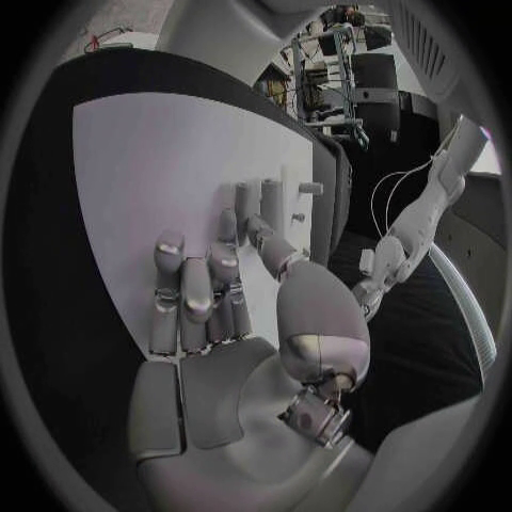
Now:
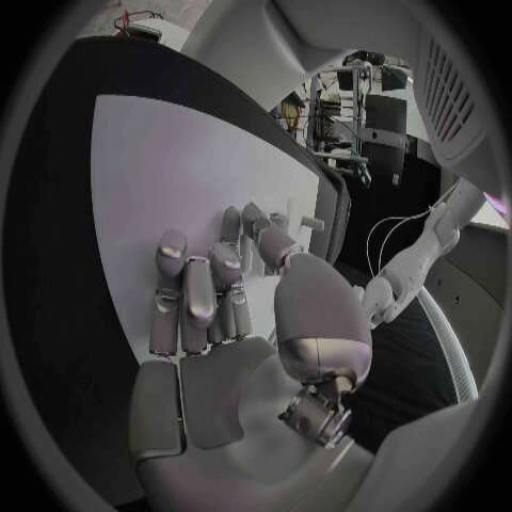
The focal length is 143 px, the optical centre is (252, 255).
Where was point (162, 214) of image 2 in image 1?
[151, 204]
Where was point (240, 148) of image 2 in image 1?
[223, 124]
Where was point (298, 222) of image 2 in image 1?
[295, 189]
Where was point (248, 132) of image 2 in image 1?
[229, 107]
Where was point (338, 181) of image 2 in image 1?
[336, 148]
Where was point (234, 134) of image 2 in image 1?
[214, 112]
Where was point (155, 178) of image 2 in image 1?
[139, 171]
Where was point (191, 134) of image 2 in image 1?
[170, 121]
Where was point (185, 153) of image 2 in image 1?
[165, 139]
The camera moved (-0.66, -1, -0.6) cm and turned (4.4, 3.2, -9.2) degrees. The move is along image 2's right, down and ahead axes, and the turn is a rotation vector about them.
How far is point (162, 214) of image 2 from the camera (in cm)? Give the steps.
Match in image 1: (151, 204)
Lens distortion: too large to triangulate
Depth by eye ≈ 8.5 cm
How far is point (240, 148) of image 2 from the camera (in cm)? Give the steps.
Match in image 1: (223, 124)
Lens distortion: too large to triangulate
Depth by eye ≈ 12.0 cm
